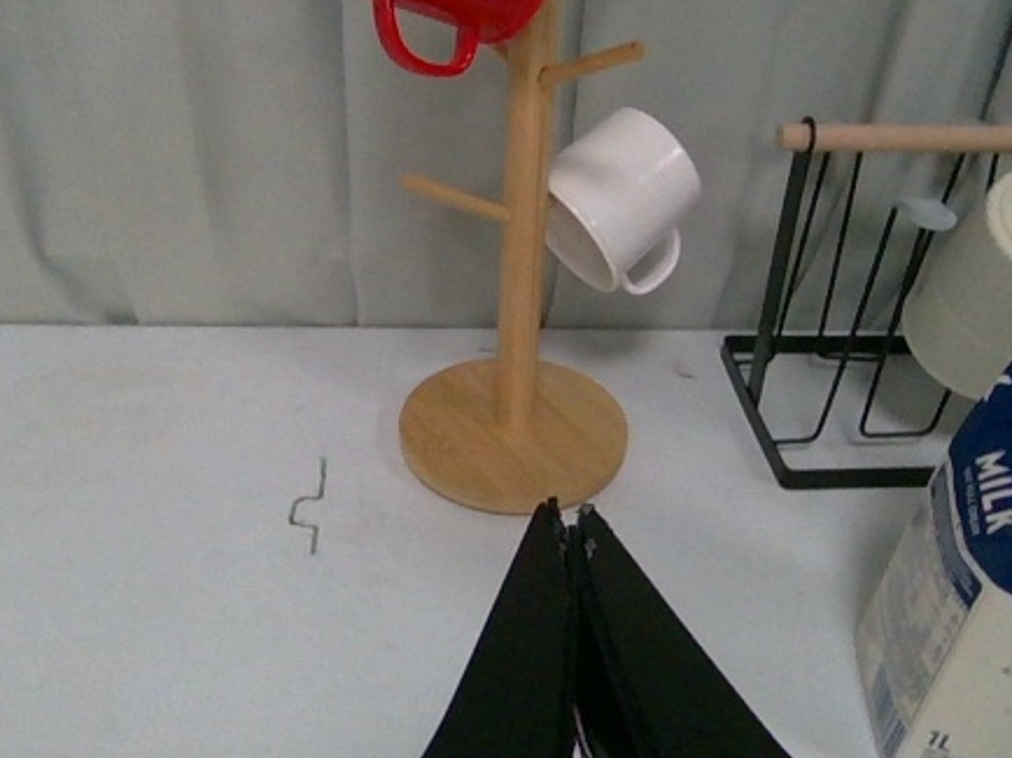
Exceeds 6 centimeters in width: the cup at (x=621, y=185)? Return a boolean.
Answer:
true
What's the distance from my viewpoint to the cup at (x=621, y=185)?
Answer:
approximately 44.8 centimeters
